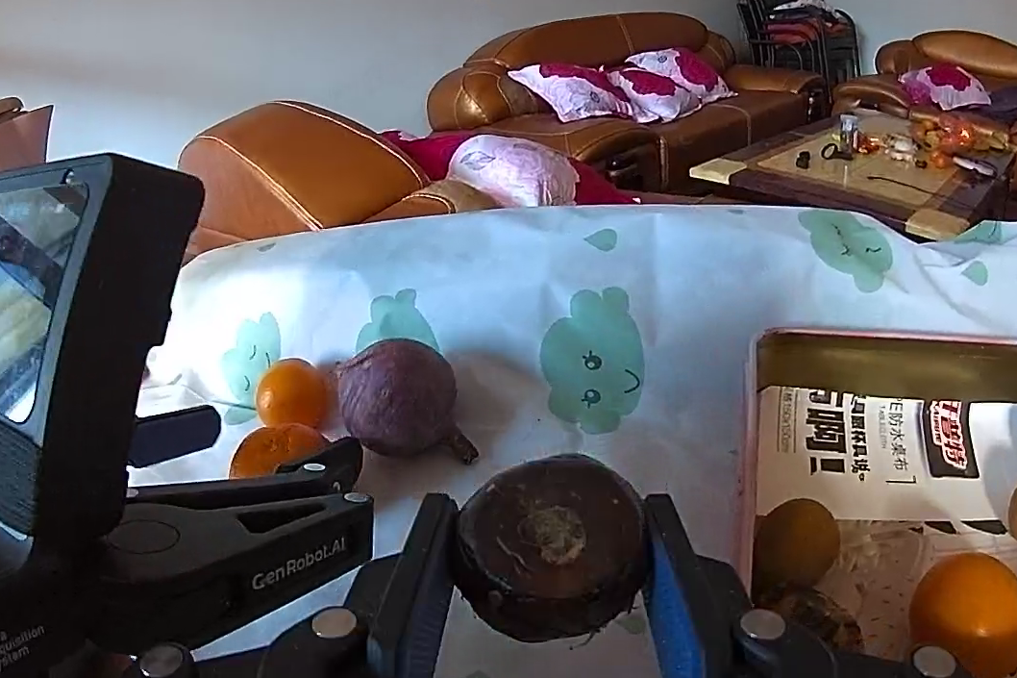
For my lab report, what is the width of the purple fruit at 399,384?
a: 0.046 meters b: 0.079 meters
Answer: a
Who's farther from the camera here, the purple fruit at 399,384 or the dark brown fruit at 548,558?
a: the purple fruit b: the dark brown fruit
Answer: a
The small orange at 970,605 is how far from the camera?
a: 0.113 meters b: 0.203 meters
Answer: a
